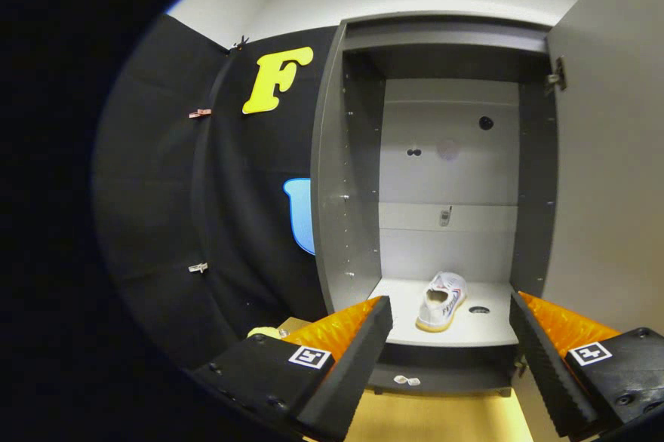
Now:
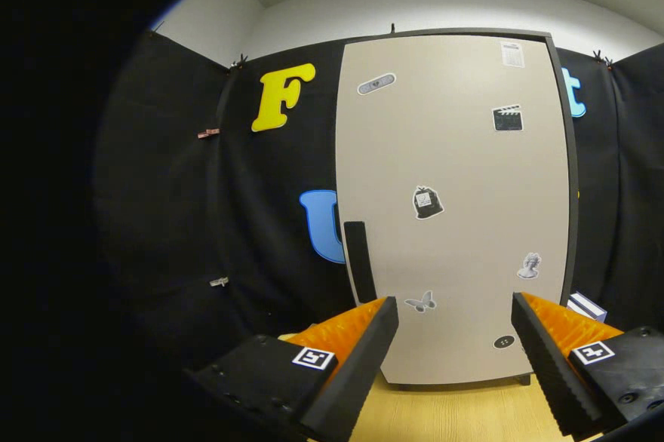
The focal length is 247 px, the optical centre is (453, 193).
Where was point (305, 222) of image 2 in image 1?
[287, 211]
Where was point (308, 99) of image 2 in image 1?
[302, 83]
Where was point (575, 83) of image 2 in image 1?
hidden
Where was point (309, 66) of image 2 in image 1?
[307, 50]
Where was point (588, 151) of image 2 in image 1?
hidden
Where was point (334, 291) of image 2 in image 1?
[309, 283]
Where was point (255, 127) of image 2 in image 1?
[246, 109]
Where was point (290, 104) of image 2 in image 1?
[283, 87]
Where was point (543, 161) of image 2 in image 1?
moved
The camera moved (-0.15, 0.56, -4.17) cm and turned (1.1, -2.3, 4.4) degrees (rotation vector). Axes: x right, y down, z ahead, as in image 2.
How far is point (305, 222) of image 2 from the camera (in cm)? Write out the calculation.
Same point in image 1: (287, 211)
Lens distortion: too large to triangulate
Depth by eye ~ 72.6 cm
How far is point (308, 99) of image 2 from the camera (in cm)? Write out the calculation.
Same point in image 1: (302, 83)
Lens distortion: too large to triangulate
Depth by eye ~ 73.9 cm
